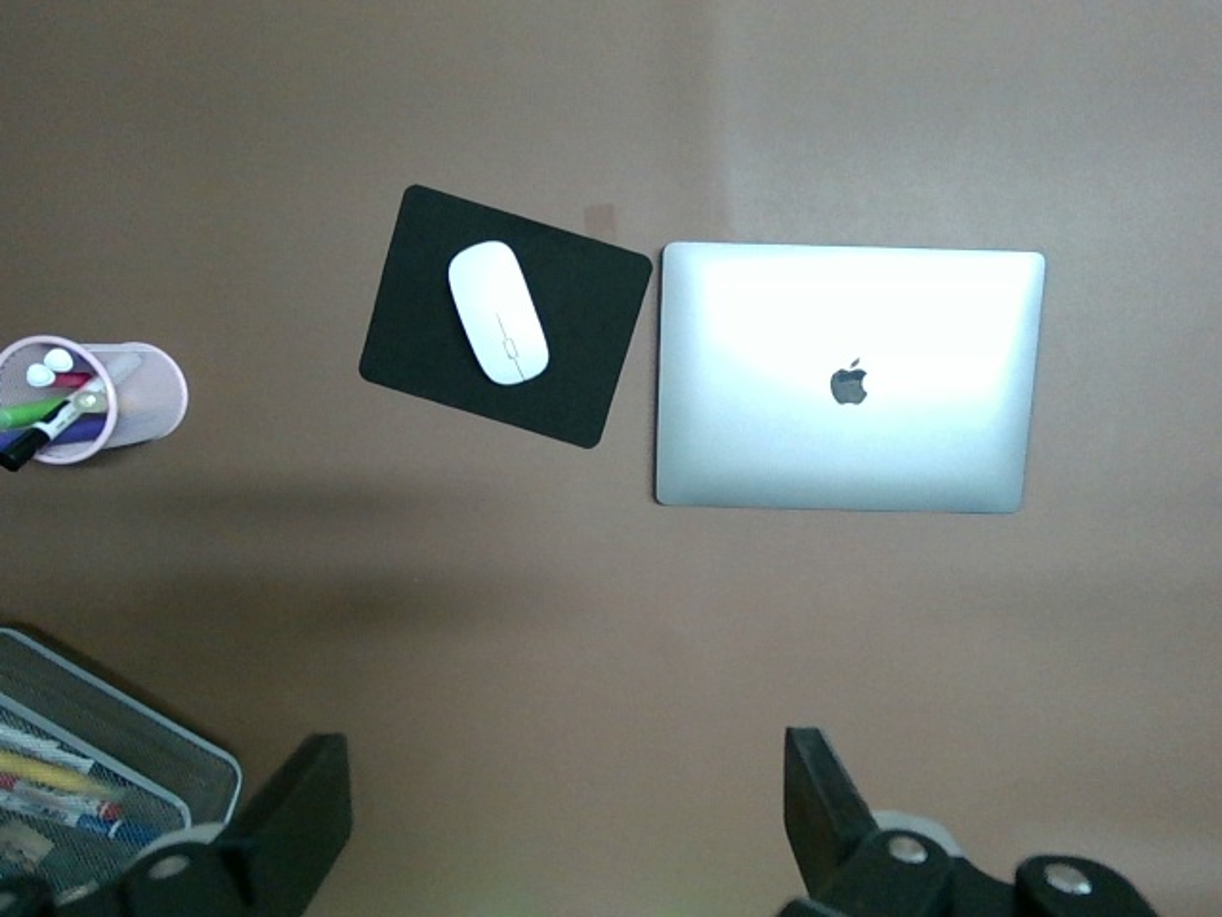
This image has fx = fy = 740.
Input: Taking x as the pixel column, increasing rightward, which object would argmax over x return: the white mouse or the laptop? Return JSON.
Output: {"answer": "the laptop"}
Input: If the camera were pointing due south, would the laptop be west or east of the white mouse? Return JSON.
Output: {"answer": "west"}
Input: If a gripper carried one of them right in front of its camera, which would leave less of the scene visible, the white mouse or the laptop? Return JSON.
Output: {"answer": "the laptop"}
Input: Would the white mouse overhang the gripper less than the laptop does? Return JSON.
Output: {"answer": "yes"}
